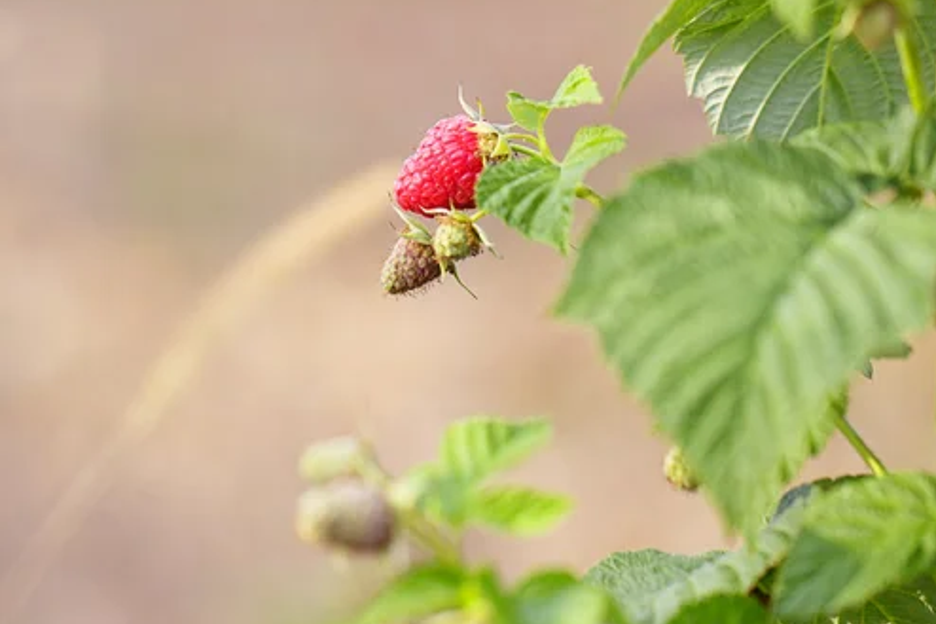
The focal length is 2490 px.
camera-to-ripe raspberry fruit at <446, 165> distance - 52.0cm
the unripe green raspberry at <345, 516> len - 1.6cm
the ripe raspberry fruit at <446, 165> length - 2.4cm
